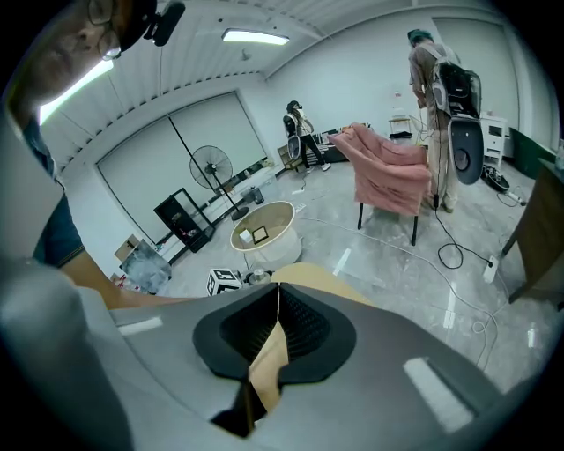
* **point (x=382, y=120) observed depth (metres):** 1.97
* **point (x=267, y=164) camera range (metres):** 3.42
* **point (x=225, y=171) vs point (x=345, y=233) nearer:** point (x=345, y=233)
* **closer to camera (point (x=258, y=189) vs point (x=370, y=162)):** point (x=370, y=162)
